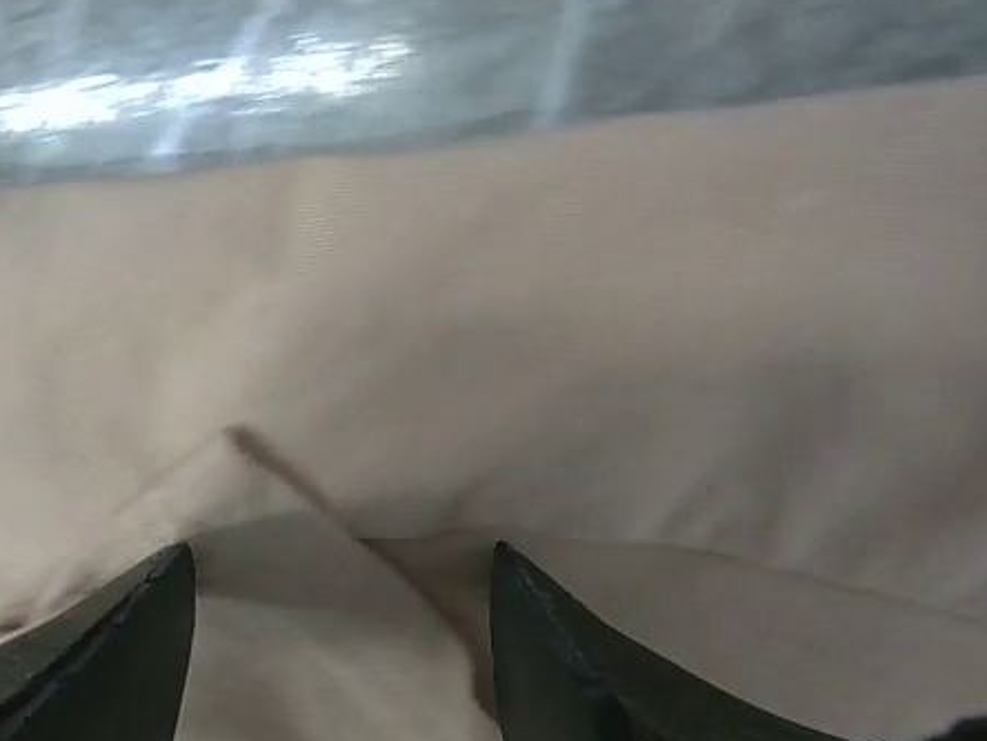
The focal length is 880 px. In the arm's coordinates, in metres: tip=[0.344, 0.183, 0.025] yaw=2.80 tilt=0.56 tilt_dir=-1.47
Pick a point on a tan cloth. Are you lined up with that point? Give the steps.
Tan cloth: at (730, 361)
Where the gripper would land: (354, 545)
Error right in the picture ≈ 0.059 m
Error up in the picture ≈ 0.037 m
Picture right, in the arm's axes = (cos(yaw), sin(yaw)) = (cos(2.80), sin(2.80)) = (-0.942, 0.335)
Picture up, in the arm's axes = (-sin(yaw), cos(yaw)) = (-0.335, -0.942)
Move = error right * picture right + error up * picture up = 0.059 * (-0.942, 0.335) + 0.037 * (-0.335, -0.942) = (-0.068, -0.015) m
Goal = tip + move = (0.344, 0.183) + (-0.068, -0.015) = (0.276, 0.168) m
Length of the move = sqrt((-0.068)^2 + (-0.015)^2) = 0.070 m
Lined up (within 0.02 m)? 0.070 >= 0.02, so no
